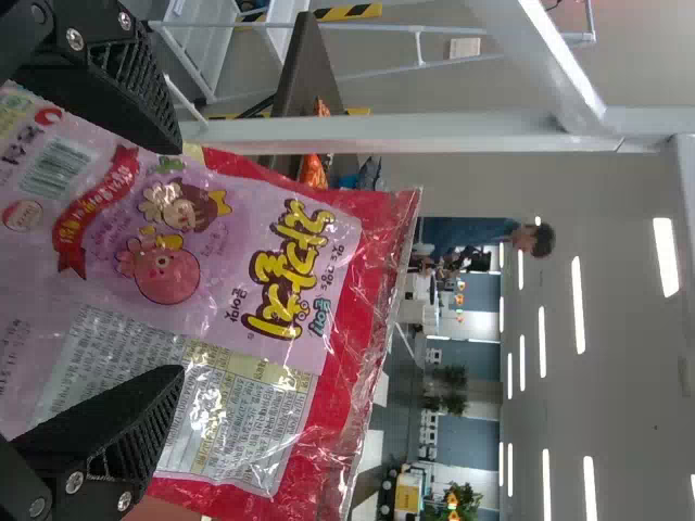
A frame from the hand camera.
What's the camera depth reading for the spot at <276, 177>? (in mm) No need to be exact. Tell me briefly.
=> It's roughly 221 mm from the lens.
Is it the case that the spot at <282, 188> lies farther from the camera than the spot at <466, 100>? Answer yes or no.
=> No
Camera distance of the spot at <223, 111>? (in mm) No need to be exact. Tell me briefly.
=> The spot at <223, 111> sits about 1960 mm away.
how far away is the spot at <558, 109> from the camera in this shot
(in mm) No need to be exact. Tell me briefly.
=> I'd say 186 mm.
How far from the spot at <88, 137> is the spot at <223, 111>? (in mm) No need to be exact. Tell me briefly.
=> approx 1933 mm
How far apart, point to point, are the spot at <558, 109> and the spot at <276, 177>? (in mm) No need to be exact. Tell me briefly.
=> Somewhere around 136 mm.
